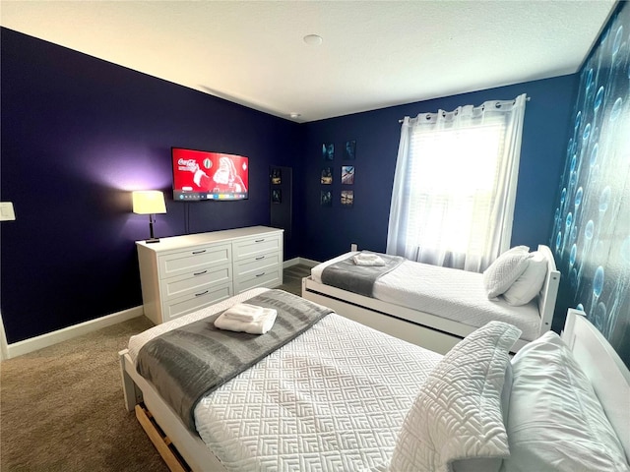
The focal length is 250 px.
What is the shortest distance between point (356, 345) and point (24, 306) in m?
2.68

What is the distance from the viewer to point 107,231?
2.42m

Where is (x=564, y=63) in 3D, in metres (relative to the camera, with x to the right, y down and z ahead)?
(2.15, -1.49, 2.16)

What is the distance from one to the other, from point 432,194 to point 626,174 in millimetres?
1997

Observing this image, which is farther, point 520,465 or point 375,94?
point 375,94

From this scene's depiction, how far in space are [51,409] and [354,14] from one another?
3120 mm

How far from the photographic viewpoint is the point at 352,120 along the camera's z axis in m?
3.75

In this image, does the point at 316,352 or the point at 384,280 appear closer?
the point at 316,352

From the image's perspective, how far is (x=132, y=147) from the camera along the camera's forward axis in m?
2.51

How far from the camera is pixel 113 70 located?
231 cm

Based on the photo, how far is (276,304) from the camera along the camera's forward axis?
67.9 inches

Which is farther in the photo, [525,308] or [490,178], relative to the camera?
[490,178]

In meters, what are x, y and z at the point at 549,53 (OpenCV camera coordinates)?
(1.88, -1.46, 2.01)

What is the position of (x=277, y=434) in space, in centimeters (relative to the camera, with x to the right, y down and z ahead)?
(-13, 69, 87)

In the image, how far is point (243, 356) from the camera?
122 cm

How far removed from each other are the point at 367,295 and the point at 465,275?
3.38 ft

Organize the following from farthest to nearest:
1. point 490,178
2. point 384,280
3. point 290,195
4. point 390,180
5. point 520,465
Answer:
point 290,195, point 390,180, point 490,178, point 384,280, point 520,465

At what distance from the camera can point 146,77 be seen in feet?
8.27

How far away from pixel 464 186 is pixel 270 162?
2.70m

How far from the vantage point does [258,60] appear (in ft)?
7.09

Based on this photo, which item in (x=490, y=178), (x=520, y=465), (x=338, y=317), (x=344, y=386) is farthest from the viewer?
(x=490, y=178)

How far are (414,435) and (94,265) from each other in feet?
9.52

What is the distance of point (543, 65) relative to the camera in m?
2.20
